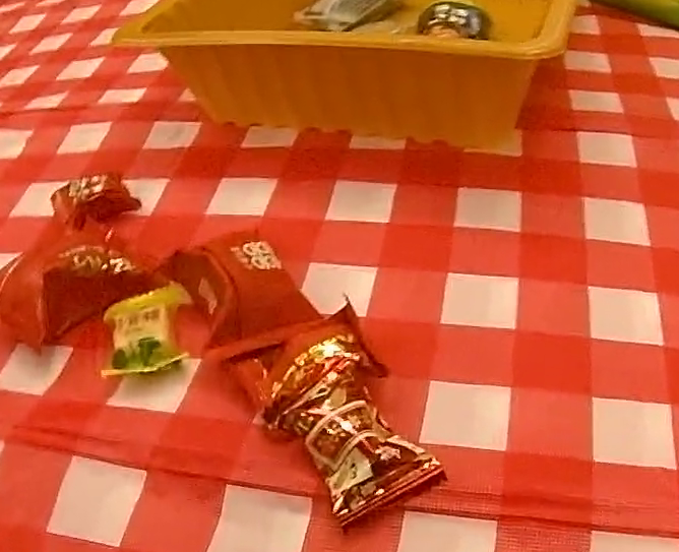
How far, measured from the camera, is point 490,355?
262 mm

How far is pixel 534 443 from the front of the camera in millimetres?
231

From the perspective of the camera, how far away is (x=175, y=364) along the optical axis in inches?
10.71

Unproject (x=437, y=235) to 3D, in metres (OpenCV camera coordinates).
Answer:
(0.041, -0.017, 0.314)

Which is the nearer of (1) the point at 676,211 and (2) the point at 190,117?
(1) the point at 676,211

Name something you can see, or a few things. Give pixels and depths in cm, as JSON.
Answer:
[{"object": "orange tray", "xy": [359, 95], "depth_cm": 35.4}, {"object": "yellow-green candy", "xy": [141, 334], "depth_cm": 26.9}, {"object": "shiny red-gold packet", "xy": [345, 420], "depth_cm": 22.3}]

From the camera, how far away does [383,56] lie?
32.5 centimetres

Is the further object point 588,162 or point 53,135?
point 53,135

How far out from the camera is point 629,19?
1.568 feet

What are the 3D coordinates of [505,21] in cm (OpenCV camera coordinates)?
(11.1, -17.1, 47.8)

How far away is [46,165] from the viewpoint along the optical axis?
397mm

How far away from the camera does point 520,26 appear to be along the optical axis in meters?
0.47

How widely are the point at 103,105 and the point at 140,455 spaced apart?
0.27 m

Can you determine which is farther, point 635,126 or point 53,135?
point 53,135

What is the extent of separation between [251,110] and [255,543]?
0.788 feet

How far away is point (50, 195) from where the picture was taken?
375mm

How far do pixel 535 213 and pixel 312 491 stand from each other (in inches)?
6.38

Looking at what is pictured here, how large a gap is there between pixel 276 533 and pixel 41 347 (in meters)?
0.12
